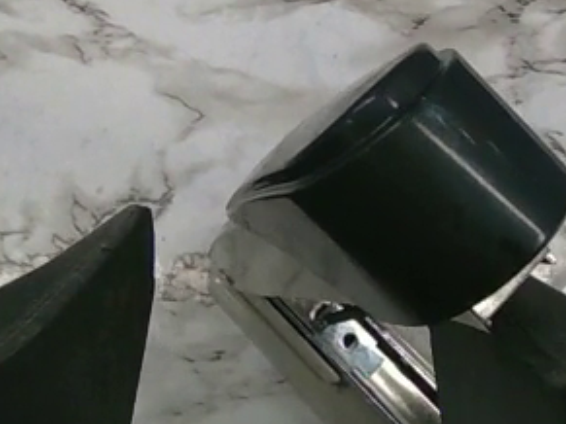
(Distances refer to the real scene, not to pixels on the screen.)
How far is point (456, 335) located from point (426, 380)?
0.10 m

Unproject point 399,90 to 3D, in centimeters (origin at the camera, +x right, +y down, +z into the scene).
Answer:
(1.4, -1.5, 9.2)

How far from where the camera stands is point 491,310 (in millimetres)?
95

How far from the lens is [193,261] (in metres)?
0.24

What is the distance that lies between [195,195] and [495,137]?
0.16 metres

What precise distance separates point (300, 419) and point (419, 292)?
14.4cm

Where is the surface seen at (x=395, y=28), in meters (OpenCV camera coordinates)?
(0.039, -0.064, 0.260)

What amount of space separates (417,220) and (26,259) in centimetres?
16.9

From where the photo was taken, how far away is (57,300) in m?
0.10

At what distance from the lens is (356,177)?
0.09 meters

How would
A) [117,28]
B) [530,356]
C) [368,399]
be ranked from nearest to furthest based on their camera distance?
[530,356], [368,399], [117,28]

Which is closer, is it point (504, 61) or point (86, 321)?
point (86, 321)

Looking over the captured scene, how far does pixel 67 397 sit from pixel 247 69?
0.17 meters

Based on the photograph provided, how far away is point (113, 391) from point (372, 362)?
0.331ft

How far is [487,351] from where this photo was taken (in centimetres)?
9.5

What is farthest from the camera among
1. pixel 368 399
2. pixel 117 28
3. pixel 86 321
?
pixel 117 28

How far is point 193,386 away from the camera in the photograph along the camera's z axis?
0.757ft

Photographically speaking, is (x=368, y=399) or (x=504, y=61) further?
(x=504, y=61)

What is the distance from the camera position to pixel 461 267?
95 millimetres

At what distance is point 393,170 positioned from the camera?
0.09m

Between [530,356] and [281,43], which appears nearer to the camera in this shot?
[530,356]

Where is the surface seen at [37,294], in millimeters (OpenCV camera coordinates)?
(-32, 11, 102)

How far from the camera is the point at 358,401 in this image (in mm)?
210
